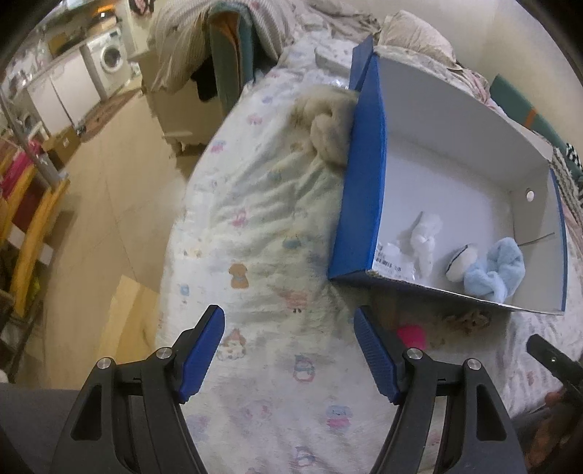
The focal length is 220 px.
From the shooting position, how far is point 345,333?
203mm

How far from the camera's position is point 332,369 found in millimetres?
187

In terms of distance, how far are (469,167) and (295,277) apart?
1.085 ft

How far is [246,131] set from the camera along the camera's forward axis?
0.958ft

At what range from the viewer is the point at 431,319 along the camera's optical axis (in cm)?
21.1

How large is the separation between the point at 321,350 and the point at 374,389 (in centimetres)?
7.1

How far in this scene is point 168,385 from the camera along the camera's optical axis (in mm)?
61

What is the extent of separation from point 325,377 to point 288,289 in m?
0.094

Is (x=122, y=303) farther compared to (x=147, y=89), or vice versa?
(x=147, y=89)

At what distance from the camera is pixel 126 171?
0.918 m

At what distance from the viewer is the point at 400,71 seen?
162 mm

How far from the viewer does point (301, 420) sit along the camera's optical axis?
0.160m

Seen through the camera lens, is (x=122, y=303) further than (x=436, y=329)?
Yes

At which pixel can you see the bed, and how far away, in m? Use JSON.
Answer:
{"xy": [255, 226], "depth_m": 0.245}

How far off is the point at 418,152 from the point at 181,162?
1.001 m

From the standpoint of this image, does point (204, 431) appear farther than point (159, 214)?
No

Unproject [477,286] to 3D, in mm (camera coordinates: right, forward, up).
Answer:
(210, 182, -42)

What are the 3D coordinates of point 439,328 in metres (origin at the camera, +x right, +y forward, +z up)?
(0.175, 0.207, -0.094)
